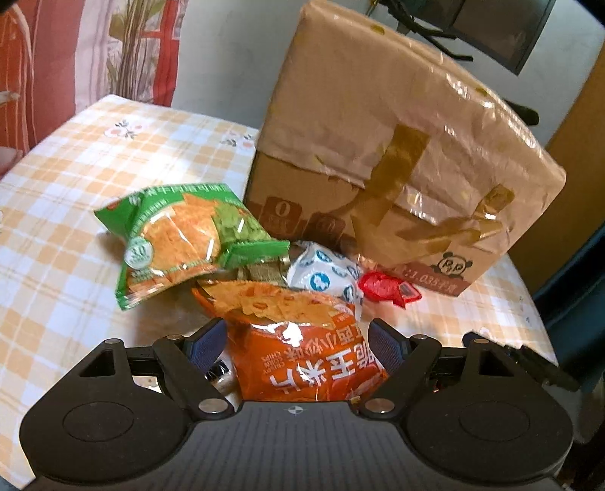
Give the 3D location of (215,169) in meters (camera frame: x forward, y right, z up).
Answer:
(0.334, -0.101, 0.109)

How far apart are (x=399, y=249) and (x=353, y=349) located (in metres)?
0.106

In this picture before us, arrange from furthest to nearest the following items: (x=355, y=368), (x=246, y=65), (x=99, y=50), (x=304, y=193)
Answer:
(x=246, y=65)
(x=99, y=50)
(x=304, y=193)
(x=355, y=368)

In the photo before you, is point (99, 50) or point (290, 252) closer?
point (290, 252)

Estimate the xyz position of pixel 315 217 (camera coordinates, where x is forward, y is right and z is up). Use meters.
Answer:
(0.260, 0.018, 0.035)

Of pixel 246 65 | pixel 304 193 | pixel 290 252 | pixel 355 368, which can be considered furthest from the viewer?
pixel 246 65

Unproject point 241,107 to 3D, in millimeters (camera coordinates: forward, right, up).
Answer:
(1213, -265, 715)

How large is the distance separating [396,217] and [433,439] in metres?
0.216

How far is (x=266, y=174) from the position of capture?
23.3cm

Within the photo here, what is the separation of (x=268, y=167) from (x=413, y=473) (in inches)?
8.92

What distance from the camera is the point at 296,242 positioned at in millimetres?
279

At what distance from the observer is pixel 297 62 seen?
16.2 cm

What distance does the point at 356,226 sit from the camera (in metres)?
0.230

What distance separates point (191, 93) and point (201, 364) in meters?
1.203

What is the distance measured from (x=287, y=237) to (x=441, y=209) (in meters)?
0.150

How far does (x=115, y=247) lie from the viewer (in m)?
0.217

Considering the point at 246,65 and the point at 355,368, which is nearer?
the point at 355,368

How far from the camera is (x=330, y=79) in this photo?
168mm

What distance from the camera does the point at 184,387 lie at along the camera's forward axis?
0.066 m

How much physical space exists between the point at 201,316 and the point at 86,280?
0.107m

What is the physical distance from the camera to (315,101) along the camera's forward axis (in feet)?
0.599

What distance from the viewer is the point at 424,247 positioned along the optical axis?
0.738ft

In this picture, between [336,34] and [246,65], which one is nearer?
[336,34]
